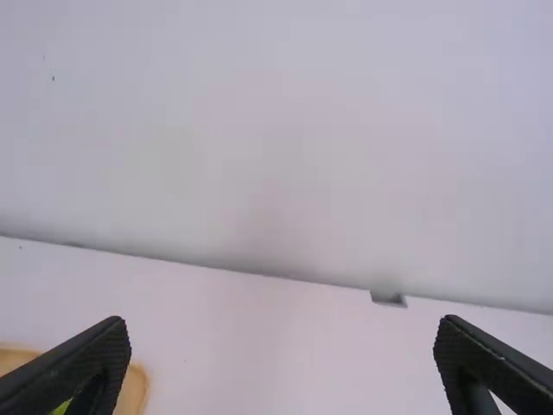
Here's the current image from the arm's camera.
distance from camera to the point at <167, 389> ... 0.41 metres.
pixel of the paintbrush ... Not in this picture.
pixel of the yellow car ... Not visible.
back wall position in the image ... <276, 243>
